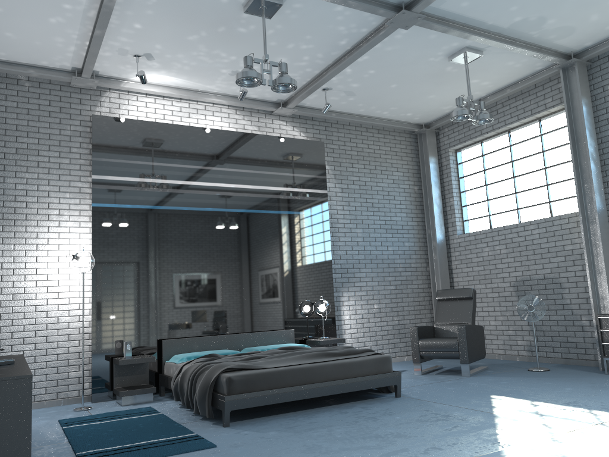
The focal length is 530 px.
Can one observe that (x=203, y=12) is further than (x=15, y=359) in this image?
Yes

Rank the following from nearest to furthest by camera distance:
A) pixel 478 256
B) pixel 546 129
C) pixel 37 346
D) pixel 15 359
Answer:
pixel 15 359
pixel 37 346
pixel 546 129
pixel 478 256

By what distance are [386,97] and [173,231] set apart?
371 cm

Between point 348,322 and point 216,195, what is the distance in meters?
2.83

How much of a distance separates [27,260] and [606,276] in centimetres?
686

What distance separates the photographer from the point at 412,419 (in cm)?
438

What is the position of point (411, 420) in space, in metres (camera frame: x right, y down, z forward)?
(0.88, 1.58, 4.34)

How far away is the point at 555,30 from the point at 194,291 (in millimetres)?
5439

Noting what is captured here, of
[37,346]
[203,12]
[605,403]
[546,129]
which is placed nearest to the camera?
[605,403]

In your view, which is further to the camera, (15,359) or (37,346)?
(37,346)

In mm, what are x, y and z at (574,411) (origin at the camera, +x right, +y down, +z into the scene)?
(2217, 1500, 4325)

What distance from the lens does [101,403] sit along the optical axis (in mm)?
6062

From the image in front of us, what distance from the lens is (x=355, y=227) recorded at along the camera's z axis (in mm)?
8484

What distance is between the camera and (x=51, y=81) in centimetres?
658

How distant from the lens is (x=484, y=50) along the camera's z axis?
21.6 ft

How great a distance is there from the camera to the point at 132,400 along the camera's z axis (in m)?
5.89

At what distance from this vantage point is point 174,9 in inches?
209

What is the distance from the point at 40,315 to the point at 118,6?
354cm

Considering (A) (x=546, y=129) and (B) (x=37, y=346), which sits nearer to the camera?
(B) (x=37, y=346)

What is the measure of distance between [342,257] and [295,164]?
163 centimetres

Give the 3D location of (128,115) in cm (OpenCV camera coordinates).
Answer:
(-233, -150, 698)

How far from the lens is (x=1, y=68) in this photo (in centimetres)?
610

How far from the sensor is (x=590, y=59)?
22.6 feet
